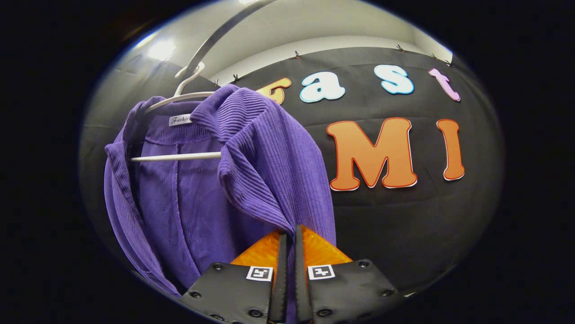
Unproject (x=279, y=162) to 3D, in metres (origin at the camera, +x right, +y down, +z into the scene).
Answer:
(-0.009, -0.003, 0.139)

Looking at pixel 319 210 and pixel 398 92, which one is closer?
pixel 319 210

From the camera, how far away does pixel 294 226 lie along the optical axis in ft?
0.422

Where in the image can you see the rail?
(224,31)

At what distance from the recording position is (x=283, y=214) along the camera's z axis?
0.129m

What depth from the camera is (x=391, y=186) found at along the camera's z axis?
46.5 centimetres

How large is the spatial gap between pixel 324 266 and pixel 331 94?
771 millimetres

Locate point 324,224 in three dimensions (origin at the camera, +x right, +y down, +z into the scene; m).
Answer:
(0.036, 0.069, 0.135)

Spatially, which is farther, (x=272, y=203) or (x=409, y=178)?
(x=409, y=178)

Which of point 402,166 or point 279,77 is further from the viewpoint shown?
point 279,77

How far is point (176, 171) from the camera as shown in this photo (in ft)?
0.530

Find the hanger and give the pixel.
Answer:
[179, 156]

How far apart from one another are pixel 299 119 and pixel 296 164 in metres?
0.628

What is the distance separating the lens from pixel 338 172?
23.07 inches

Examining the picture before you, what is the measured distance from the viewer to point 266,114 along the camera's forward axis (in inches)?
5.49

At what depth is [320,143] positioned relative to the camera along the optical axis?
0.640 m

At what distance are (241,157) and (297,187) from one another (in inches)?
2.45

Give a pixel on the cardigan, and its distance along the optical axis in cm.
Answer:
(251, 157), 13.7 cm

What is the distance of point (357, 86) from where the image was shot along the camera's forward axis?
569 millimetres

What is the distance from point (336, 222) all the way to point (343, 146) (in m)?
0.370
